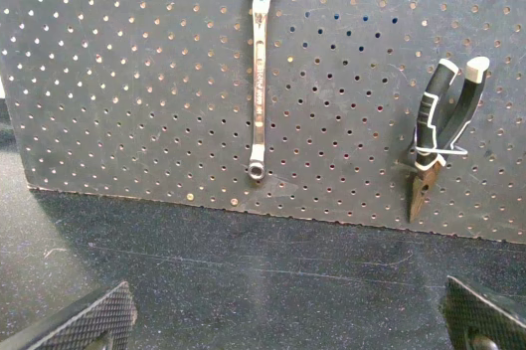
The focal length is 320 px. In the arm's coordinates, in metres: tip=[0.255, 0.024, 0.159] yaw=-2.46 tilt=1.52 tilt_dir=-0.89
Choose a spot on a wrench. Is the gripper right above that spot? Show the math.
Wrench: pixel (260, 167)
Where the gripper would land: below the picture
Error right in the picture ~ -0.032 m
Error up in the picture ~ 0.234 m
Picture right, in the arm's axes = (cos(yaw), sin(yaw)) = (cos(-2.46), sin(-2.46)) = (-0.777, -0.630)
Picture up, in the arm's axes = (-sin(yaw), cos(yaw)) = (0.630, -0.777)
Move = error right * picture right + error up * picture up = -0.032 * (-0.777, -0.630) + 0.234 * (0.630, -0.777) = (0.172, -0.162) m
New position = tip + move = (0.255, 0.024) + (0.172, -0.162) = (0.427, -0.138) m
Length of the move = sqrt(0.172**2 + (-0.162)**2) = 0.236 m
Lined up (within 0.02 m)? 0.236 >= 0.02, so no
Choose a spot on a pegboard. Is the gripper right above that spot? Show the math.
Pegboard: pixel (126, 71)
Where the gripper would land: below the picture
Error right in the picture ~ -0.176 m
Error up in the picture ~ 0.264 m
Picture right, in the arm's axes = (cos(yaw), sin(yaw)) = (cos(-2.46), sin(-2.46)) = (-0.777, -0.630)
Picture up, in the arm's axes = (-sin(yaw), cos(yaw)) = (0.630, -0.777)
Move = error right * picture right + error up * picture up = -0.176 * (-0.777, -0.630) + 0.264 * (0.630, -0.777) = (0.303, -0.094) m
New position = tip + move = (0.255, 0.024) + (0.303, -0.094) = (0.558, -0.070) m
Length of the move = sqrt(0.303**2 + (-0.094)**2) = 0.317 m
Lined up (within 0.02 m)? 0.317 >= 0.02, so no
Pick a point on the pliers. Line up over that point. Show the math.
Pliers: pixel (438, 129)
Where the gripper would land: below the picture
Error right in the picture ~ 0.134 m
Error up in the picture ~ 0.224 m
Picture right, in the arm's axes = (cos(yaw), sin(yaw)) = (cos(-2.46), sin(-2.46)) = (-0.777, -0.630)
Picture up, in the arm's axes = (-sin(yaw), cos(yaw)) = (0.630, -0.777)
Move = error right * picture right + error up * picture up = 0.134 * (-0.777, -0.630) + 0.224 * (0.630, -0.777) = (0.037, -0.258) m
New position = tip + move = (0.255, 0.024) + (0.037, -0.258) = (0.292, -0.234) m
Length of the move = sqrt(0.037**2 + (-0.258)**2) = 0.261 m
Lined up already (within 0.02 m)? 0.261 >= 0.02, so no
